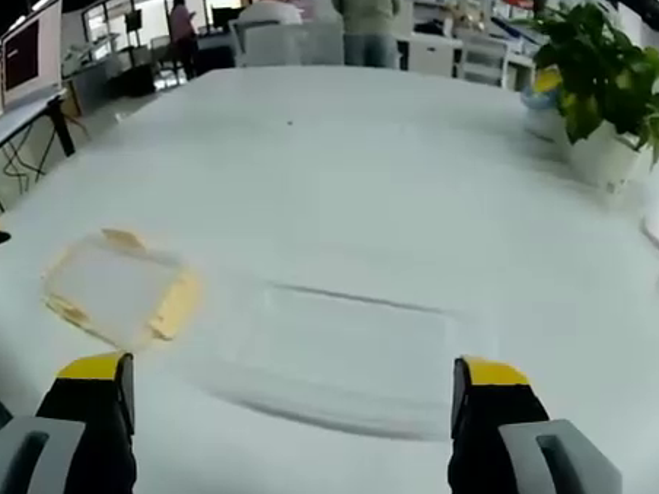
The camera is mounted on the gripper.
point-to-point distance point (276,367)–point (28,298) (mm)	307
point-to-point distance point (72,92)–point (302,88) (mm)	4835
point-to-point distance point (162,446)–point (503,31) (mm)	4975
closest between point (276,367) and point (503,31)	point (276,367)
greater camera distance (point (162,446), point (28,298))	point (28,298)
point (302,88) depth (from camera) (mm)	744
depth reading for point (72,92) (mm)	3032
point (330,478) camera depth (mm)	154
